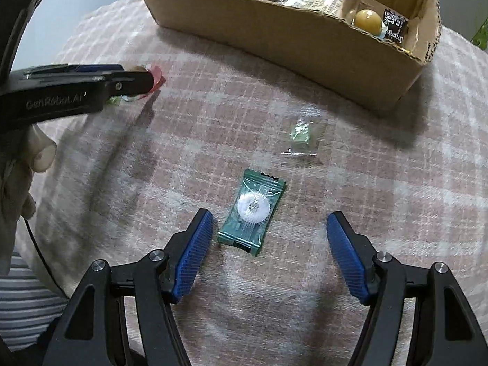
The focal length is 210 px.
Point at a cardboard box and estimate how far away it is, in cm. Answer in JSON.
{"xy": [317, 45], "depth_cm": 11.0}
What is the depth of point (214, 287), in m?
0.110
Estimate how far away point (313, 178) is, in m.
0.129
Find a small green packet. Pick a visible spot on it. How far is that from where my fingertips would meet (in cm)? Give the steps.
Where the fingertips would meet: at (269, 217), depth ≈ 12.9 cm
Small green packet: at (259, 192), depth ≈ 12.3 cm
Ahead = object depth − fingertip depth = 12.3 − 12.9 = -0.6 cm
Right of the fingertips ≈ -0.6 cm
Down from the fingertips ≈ -1.7 cm
Distance = √(ahead² + right² + down²) = √((-0.6)² + (-0.6)² + (-1.7)²) = 1.9 cm
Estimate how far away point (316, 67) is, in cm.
13.1
